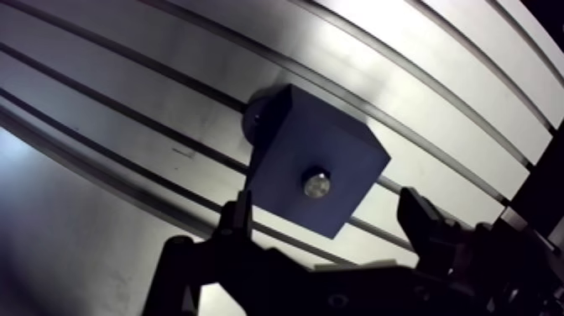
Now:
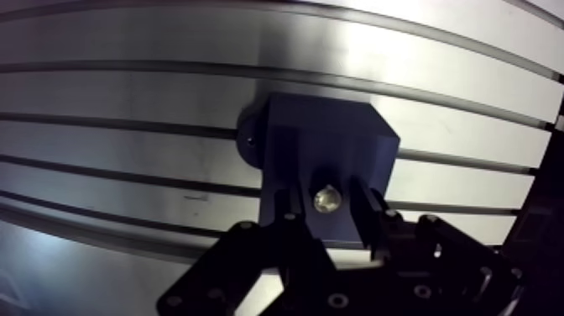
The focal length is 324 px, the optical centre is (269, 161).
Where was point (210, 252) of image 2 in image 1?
on the gripper
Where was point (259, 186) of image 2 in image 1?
[247, 163]
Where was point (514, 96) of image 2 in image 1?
[485, 165]
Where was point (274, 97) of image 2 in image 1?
[293, 89]
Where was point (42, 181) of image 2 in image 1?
[36, 86]
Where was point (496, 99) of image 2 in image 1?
[469, 161]
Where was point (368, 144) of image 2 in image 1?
[365, 152]
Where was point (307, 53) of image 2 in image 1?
[333, 63]
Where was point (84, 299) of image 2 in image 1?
[27, 217]
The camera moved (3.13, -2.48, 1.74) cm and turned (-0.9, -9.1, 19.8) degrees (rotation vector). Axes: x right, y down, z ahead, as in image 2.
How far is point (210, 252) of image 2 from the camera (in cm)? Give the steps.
In image 1: it moves with the camera, so can't triangulate
Depth ≈ 11.4 cm
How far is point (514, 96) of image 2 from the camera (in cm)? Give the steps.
In image 1: (485, 165)
Lens distortion: too large to triangulate
Depth ≈ 21.7 cm
